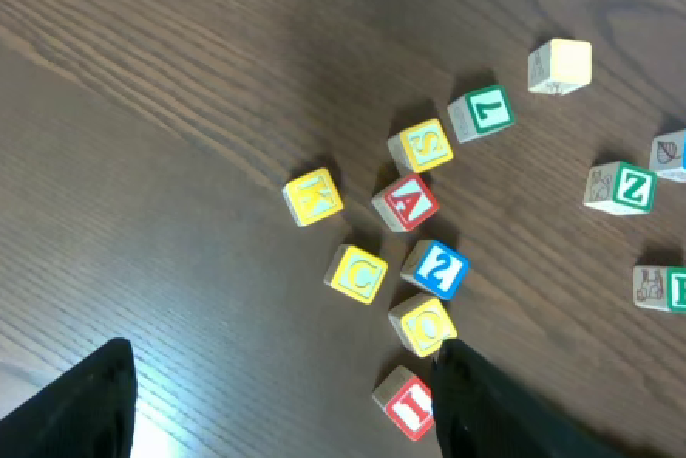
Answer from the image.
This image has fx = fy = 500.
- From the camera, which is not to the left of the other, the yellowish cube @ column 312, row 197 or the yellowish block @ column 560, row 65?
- the yellowish block
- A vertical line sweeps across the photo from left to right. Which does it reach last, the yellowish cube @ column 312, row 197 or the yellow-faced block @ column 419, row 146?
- the yellow-faced block
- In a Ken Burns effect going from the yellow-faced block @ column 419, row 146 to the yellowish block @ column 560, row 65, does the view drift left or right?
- right
